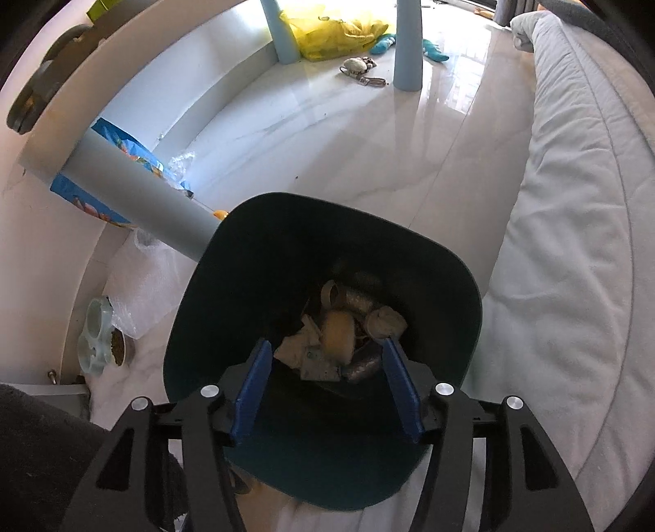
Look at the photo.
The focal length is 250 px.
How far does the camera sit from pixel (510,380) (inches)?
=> 4.3 inches
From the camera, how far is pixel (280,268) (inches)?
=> 12.3 inches
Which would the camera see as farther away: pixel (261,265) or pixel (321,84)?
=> pixel (321,84)
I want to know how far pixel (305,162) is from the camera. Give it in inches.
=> 20.8 inches
